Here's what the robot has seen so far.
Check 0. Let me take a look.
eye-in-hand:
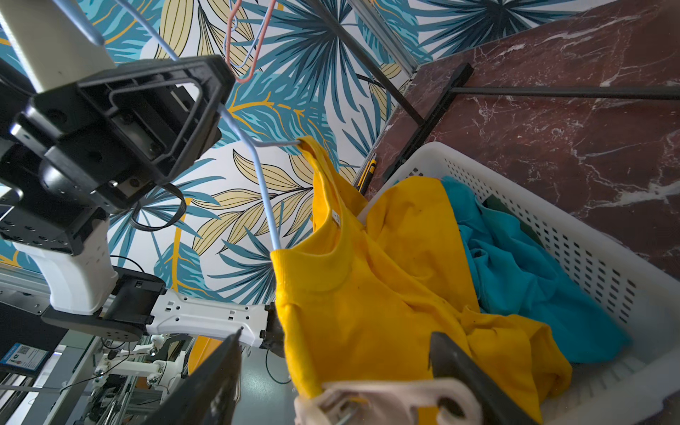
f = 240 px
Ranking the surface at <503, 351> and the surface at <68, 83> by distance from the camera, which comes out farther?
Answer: the surface at <503, 351>
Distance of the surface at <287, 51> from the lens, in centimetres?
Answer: roughly 65.5 cm
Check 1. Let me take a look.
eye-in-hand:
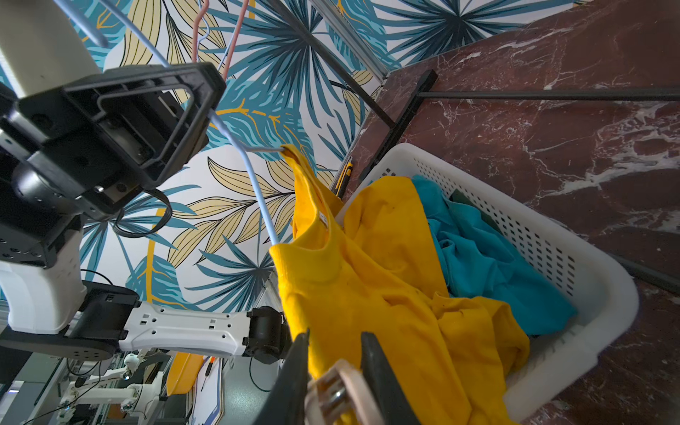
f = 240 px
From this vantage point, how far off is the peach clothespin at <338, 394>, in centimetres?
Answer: roughly 7.8 cm
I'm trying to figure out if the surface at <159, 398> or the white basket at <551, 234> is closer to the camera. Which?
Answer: the white basket at <551, 234>
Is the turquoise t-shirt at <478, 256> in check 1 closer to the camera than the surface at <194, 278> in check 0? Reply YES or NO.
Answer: YES
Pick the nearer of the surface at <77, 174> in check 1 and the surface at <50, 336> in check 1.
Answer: the surface at <77, 174> in check 1
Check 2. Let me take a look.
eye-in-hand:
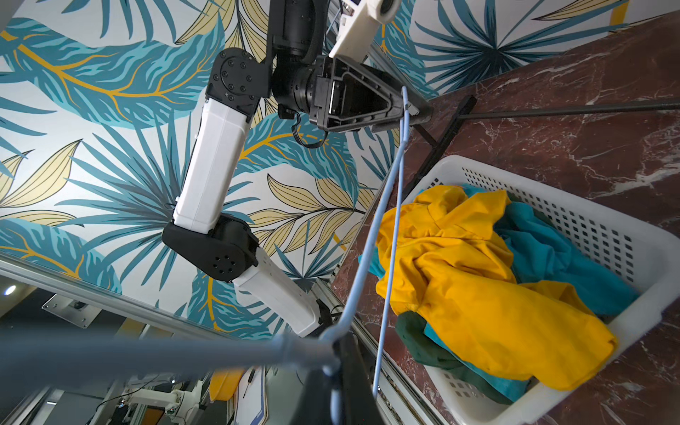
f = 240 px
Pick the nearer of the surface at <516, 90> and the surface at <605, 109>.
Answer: the surface at <605, 109>
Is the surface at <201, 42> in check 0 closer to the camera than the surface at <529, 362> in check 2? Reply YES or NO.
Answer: NO
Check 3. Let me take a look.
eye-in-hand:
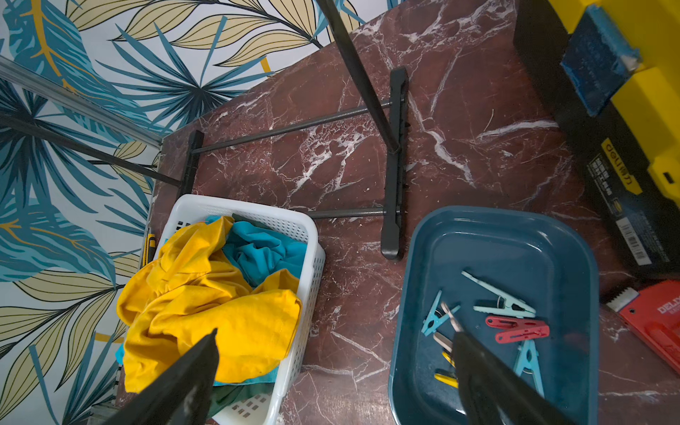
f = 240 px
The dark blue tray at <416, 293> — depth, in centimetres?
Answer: roughly 31.6 cm
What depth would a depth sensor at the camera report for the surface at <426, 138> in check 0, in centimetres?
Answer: roughly 57.7 cm
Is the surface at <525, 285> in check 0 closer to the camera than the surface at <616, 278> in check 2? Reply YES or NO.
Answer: YES
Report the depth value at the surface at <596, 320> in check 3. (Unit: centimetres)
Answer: roughly 20.7 cm
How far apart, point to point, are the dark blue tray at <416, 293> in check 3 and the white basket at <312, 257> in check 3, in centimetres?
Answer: roughly 14.4 cm
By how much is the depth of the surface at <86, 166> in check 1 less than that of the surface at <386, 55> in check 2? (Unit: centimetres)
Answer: 68.2 cm
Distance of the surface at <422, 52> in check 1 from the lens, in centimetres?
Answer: roughly 67.8 cm
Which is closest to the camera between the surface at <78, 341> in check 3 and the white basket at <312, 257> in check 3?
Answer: the white basket at <312, 257> in check 3
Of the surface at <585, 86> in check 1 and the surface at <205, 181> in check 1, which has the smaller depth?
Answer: the surface at <585, 86> in check 1
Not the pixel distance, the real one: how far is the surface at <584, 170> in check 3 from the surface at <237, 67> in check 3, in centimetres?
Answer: roughly 70.6 cm
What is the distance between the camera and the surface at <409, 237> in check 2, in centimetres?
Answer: roughly 39.2 cm
